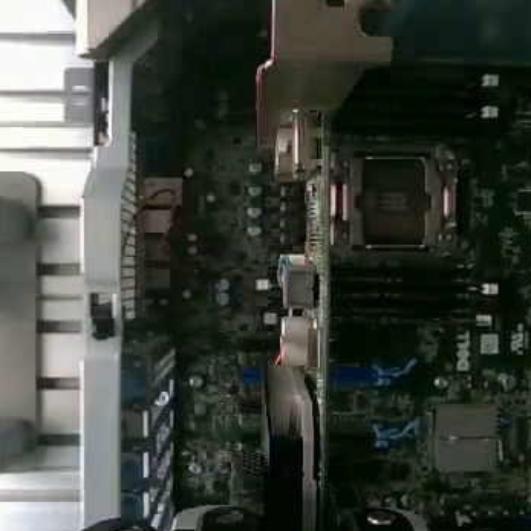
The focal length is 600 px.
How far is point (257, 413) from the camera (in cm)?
40.3
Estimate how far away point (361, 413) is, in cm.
40.6
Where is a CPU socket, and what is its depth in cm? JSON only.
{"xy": [401, 193], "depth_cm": 40.0}
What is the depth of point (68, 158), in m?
0.417
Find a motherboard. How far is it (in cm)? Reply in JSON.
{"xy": [462, 170], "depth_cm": 40.3}
